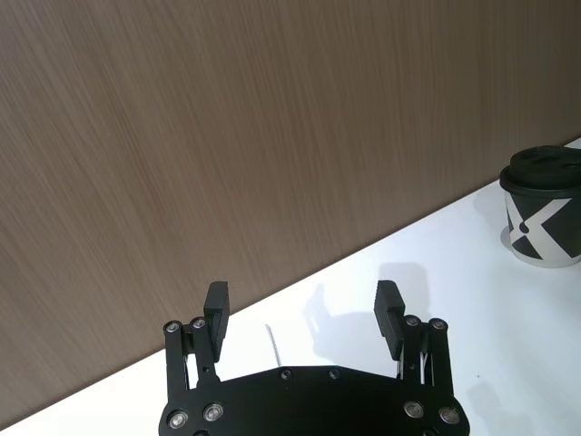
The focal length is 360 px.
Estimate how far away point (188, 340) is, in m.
0.154
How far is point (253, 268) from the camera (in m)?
0.432
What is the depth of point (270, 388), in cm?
11.9
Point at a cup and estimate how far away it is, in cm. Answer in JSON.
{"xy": [541, 179], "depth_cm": 33.0}
